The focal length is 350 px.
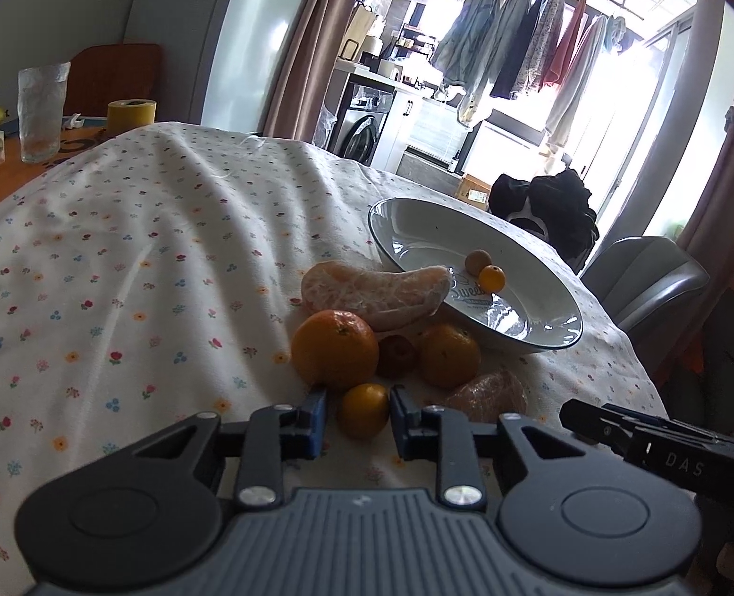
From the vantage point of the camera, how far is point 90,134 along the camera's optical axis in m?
0.363

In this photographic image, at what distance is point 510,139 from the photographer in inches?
92.68

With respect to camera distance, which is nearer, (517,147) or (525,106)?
(525,106)

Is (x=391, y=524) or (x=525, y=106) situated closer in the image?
(x=391, y=524)

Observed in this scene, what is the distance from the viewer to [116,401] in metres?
0.123

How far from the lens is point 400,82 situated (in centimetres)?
184.3

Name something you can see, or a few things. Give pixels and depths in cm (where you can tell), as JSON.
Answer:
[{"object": "tablecloth", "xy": [129, 259], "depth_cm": 19.2}, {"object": "windows", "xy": [615, 89]}]

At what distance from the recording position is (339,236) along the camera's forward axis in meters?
0.292

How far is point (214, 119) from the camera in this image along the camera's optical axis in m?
0.881

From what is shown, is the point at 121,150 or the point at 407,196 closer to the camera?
the point at 121,150

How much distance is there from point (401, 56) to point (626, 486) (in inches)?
118.03

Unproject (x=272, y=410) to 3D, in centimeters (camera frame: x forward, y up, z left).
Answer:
(9.6, -3.3, 2.8)

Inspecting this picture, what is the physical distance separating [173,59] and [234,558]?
1.166 m

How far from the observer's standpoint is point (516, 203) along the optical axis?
1.172m

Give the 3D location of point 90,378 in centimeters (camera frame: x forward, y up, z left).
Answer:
(12.4, -3.7, 13.0)

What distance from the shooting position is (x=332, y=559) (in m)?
0.043

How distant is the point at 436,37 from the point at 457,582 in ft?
9.957

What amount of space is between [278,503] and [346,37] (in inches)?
71.90
